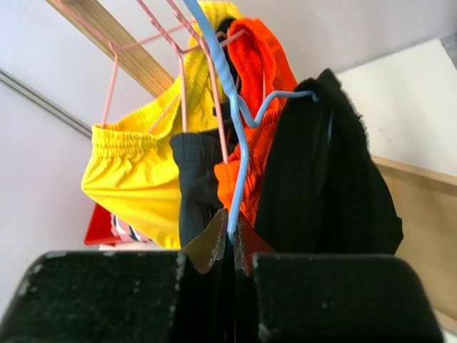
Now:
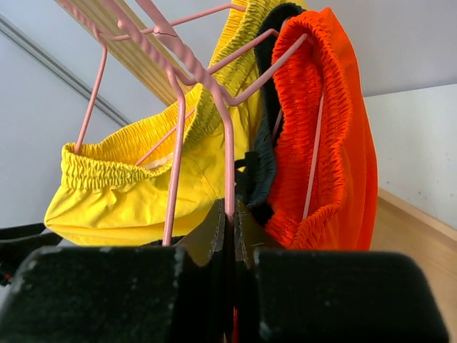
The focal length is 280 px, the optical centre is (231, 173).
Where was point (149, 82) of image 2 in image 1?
[145, 80]
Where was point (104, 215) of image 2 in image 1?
[124, 179]
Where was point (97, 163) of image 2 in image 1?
[118, 133]
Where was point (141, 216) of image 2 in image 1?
[150, 179]
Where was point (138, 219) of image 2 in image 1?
[148, 181]
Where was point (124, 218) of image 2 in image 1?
[138, 181]
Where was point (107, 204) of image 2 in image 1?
[125, 170]
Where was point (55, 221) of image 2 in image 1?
[89, 185]
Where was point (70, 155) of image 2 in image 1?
[99, 129]
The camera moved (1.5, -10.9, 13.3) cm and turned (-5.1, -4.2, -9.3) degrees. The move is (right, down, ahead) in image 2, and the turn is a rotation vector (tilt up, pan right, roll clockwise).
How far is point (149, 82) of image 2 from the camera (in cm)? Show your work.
Match in image 1: (145, 80)
Lens distortion: small
Corrected for the turn = (145, 80) rotated by (5.1, 4.2, 9.3) degrees = (183, 42)
Disparity in y = 42 - 82 = -40 px
Pixels from centre = 42 - 173 = -131 px
Depth = (focal length * move down - pixels from centre * move ahead) / disparity = (280 * (-10.9) - (-131) * 13.3) / (-40) = (-3052 - (-1742.3)) / (-40) = -1309.7 / (-40) = 32.7 cm
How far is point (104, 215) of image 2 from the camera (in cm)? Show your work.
Match in image 1: (124, 179)
Lens distortion: small
Corrected for the turn = (124, 179) rotated by (5.1, 4.2, 9.3) degrees = (149, 139)
Disparity in y = 139 - 215 = -76 px
Pixels from centre = 139 - 173 = -34 px
Depth = (focal length * move down - pixels from centre * move ahead) / disparity = (280 * (-10.9) - (-34) * 13.3) / (-76) = (-3052 - (-452.2)) / (-76) = -2599.8 / (-76) = 34.2 cm
